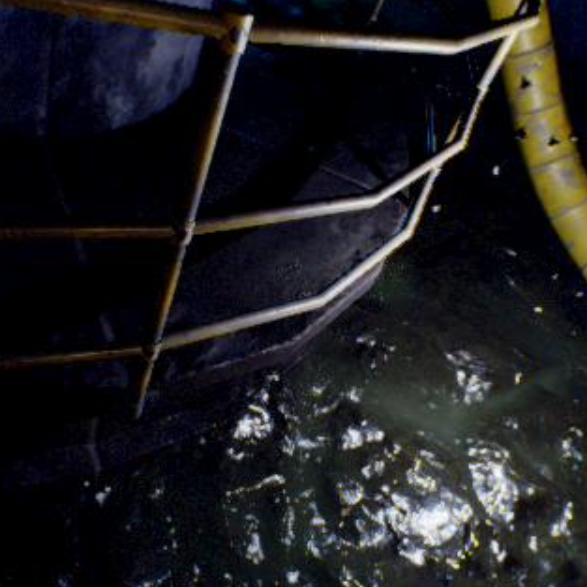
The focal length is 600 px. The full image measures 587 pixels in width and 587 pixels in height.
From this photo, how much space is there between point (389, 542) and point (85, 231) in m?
2.03

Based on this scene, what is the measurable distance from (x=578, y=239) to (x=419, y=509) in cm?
285

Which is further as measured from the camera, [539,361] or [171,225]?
[539,361]

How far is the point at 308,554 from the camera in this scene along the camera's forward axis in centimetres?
265

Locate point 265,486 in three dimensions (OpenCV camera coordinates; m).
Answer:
(-0.12, 0.86, 2.75)

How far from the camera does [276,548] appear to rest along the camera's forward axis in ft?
8.69

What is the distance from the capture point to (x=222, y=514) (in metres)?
2.65

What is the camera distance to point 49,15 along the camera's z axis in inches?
89.8

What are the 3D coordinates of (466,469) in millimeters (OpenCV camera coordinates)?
(876, 887, 3072)

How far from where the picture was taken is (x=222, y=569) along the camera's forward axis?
2514 mm

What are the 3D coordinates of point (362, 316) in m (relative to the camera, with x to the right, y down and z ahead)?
(0.41, 0.13, 3.56)

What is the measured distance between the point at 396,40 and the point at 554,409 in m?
2.83

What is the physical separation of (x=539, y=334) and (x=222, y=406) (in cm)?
249

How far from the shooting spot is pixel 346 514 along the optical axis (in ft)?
9.04

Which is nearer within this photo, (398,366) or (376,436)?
(376,436)

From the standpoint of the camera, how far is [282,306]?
2.00m

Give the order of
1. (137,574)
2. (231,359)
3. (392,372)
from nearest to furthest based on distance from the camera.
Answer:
(231,359)
(137,574)
(392,372)

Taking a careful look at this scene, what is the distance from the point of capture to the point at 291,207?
161cm

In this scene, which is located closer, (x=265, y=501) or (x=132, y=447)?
(x=132, y=447)

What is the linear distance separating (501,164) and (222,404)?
444 cm

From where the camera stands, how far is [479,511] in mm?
2848

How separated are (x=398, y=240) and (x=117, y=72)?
1.44 metres

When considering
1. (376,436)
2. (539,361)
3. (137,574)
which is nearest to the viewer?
(137,574)
